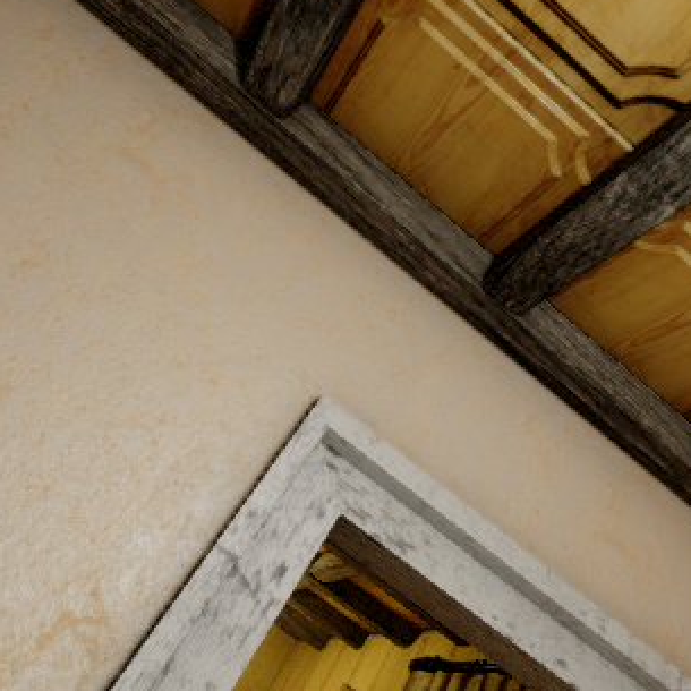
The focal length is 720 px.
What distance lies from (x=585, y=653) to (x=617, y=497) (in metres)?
0.45

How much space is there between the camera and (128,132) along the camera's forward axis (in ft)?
6.47

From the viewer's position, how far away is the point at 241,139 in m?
2.09

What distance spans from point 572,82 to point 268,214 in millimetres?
916

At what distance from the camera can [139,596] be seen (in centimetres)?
165

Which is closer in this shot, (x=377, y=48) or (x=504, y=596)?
(x=377, y=48)

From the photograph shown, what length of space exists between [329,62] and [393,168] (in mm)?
343

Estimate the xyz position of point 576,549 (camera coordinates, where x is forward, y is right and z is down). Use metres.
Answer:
(2.05, 0.67, 0.57)

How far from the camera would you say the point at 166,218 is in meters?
1.93

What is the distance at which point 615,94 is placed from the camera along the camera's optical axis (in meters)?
1.47

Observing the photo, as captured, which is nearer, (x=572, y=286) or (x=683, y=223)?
(x=683, y=223)

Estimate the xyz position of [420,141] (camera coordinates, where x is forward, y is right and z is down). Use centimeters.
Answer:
(189, 21, -56)

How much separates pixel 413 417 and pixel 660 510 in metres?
0.88

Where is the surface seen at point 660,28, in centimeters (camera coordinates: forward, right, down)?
(130, 63, -64)

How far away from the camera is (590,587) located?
203 centimetres

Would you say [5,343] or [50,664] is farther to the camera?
[5,343]

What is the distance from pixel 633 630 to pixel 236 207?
1.61m

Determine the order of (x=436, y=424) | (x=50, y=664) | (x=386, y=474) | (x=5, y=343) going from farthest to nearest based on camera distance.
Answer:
(x=436, y=424) > (x=386, y=474) > (x=5, y=343) > (x=50, y=664)

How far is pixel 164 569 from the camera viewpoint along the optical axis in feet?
5.52

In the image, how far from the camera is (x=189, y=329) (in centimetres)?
186

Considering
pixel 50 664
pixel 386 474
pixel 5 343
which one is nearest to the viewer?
pixel 50 664

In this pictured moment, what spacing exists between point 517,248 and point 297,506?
86cm

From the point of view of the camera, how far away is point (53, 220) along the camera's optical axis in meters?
1.83
